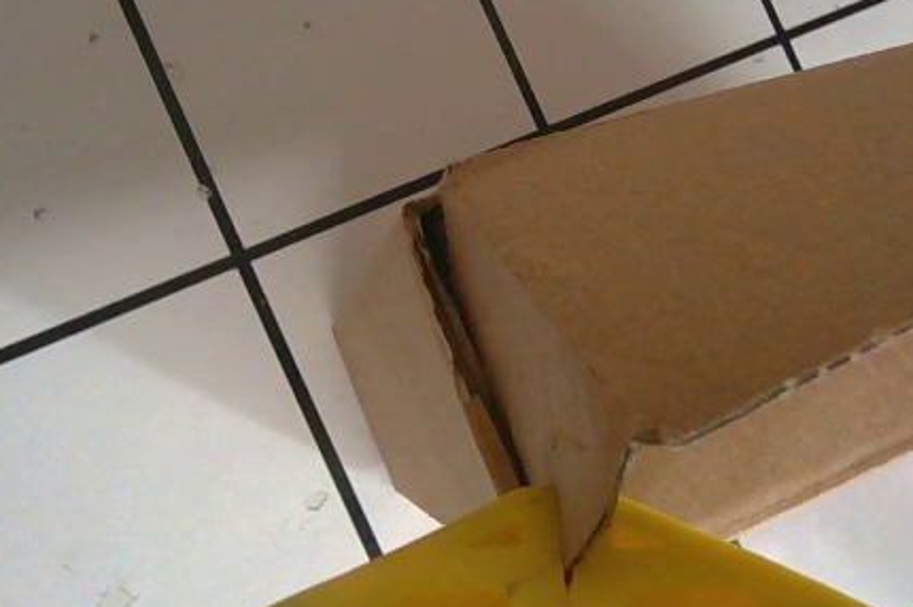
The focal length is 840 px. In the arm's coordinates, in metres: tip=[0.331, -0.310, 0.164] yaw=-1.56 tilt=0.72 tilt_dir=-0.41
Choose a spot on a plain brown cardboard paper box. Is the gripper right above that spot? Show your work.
Plain brown cardboard paper box: at (625, 351)
Spot straight below the gripper: (370, 446)
Gap right in the picture: about -0.003 m
Gap up in the picture: about 0.019 m
Picture right, in the arm's axes = (cos(yaw), sin(yaw)) = (cos(-1.56), sin(-1.56)) = (0.011, -1.000)
Picture up, in the arm's axes = (-sin(yaw), cos(yaw)) = (1.000, 0.011)
Move = gap right * picture right + gap up * picture up = -0.003 * (0.011, -1.000) + 0.019 * (1.000, 0.011) = (0.019, 0.003) m
New position = tip + move = (0.331, -0.310) + (0.019, 0.003) = (0.350, -0.307) m
Length of the move = sqrt(0.019^2 + 0.003^2) = 0.019 m
Lined up (within 0.02 m)? 0.019 < 0.02, so yes
